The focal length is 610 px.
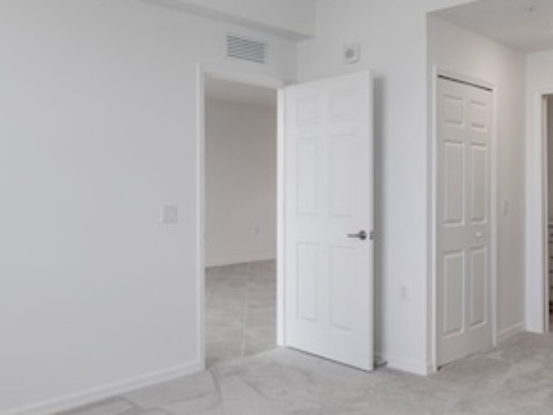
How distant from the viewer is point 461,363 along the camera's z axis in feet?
14.3

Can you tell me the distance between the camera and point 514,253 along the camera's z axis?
5.11 meters

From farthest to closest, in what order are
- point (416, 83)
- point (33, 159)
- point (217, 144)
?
point (217, 144)
point (416, 83)
point (33, 159)

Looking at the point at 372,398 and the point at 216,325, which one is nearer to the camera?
the point at 372,398

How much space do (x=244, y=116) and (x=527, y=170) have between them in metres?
5.24

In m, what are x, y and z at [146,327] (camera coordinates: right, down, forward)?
(-0.83, 0.75, 3.82)

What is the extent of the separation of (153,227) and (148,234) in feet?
0.21

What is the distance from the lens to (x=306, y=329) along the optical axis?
461cm

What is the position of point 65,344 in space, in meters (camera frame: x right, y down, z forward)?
(-1.20, 0.78, 3.43)

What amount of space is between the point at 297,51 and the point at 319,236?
1.51 metres

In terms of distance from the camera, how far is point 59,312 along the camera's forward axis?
3.40 m

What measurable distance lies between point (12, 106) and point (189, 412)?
75.5 inches

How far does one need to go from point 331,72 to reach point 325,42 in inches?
9.9

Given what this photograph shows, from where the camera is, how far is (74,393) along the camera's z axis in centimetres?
346

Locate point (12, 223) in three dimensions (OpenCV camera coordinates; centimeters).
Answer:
(-141, 8, 318)

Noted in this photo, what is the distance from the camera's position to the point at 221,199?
9237 millimetres

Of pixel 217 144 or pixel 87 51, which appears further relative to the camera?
pixel 217 144

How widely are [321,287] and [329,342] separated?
40 cm

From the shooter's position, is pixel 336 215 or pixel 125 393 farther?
pixel 336 215

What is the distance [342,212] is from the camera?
4.31 meters

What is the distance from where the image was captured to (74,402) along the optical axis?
3442mm

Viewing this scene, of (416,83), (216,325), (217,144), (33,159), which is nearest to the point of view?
(33,159)

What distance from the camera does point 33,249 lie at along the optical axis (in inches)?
129
